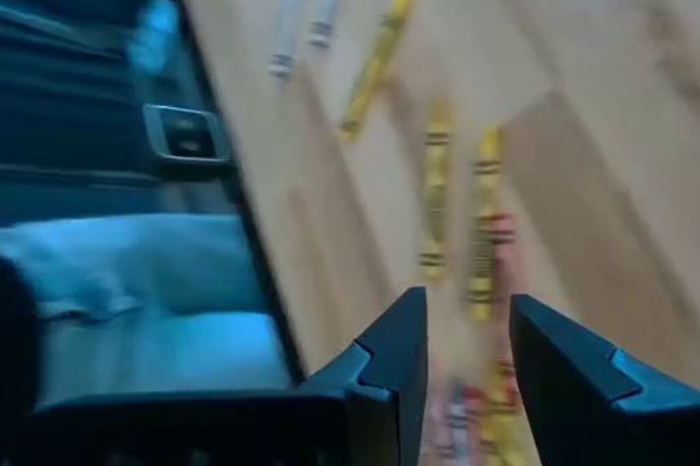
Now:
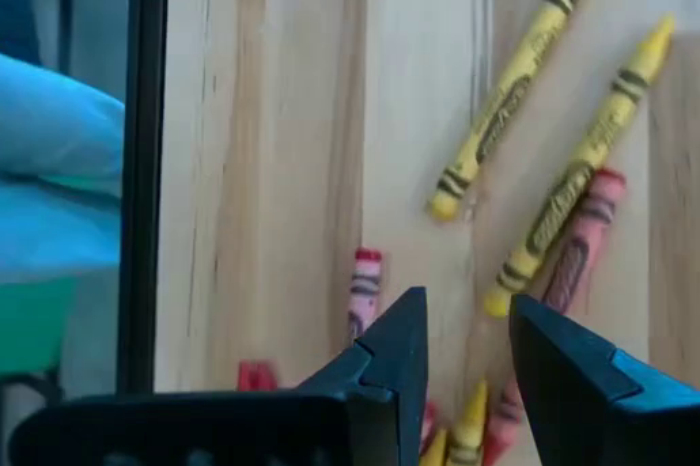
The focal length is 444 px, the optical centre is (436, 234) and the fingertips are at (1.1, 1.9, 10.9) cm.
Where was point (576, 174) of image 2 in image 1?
[483, 224]
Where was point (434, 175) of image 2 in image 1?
[417, 260]
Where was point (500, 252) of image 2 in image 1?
[469, 283]
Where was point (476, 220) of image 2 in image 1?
[451, 272]
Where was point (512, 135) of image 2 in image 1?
[447, 220]
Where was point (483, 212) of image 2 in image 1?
[453, 266]
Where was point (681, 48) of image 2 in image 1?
[504, 132]
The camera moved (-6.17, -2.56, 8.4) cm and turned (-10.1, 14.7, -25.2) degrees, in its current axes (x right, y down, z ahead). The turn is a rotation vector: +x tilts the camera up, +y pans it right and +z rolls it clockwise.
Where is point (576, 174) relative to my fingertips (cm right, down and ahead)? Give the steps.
Match in image 1: (483, 224)
Lens distortion: small
Corrected for the turn = (483, 224) rotated by (10.1, -14.7, 25.2) degrees = (389, 143)
Parallax in x = 389 − 576 = -187 px
Pixels from centre = 389 − 436 = -47 px
Depth = (focal length × move right − pixels from centre × move ahead) / parallax = (444 × (-6.17) − (-47) × 8.4) / (-187) = (-2739.48 − (-394.8)) / (-187) = -2344.68 / (-187) = 12.5 cm
Right of the camera = (x − centre x) × depth / focal length = (576 − 436) × 12.5 / 444 = 3.9 cm
Down from the camera = (y − centre y) × depth / focal length = (174 − 234) × 12.5 / 444 = -1.7 cm
Offset = (right, down, depth) − fingertips = (3.9, -1.7, 12.5) − (1.1, 1.9, 10.9) = (2.8, -3.6, 1.6) cm
Between the fingers? no
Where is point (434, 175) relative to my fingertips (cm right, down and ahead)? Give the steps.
Match in image 1: (417, 260)
Lens distortion: small
Corrected for the turn = (417, 260) rotated by (10.1, -14.7, 25.2) degrees = (310, 146)
Parallax in x = 310 − 434 = -124 px
Pixels from centre = 310 − 436 = -126 px
Depth = (focal length × move right − pixels from centre × move ahead) / parallax = (444 × (-6.17) − (-126) × 8.4) / (-124) = (-2739.48 − (-1058.4)) / (-124) = -1681.08 / (-124) = 13.6 cm
Right of the camera = (x − centre x) × depth / focal length = (434 − 436) × 13.6 / 444 = -0.1 cm
Down from the camera = (y − centre y) × depth / focal length = (175 − 234) × 13.6 / 444 = -1.8 cm
Offset = (right, down, depth) − fingertips = (-0.1, -1.8, 13.6) − (1.1, 1.9, 10.9) = (-1.2, -3.7, 2.7) cm
Between the fingers? no
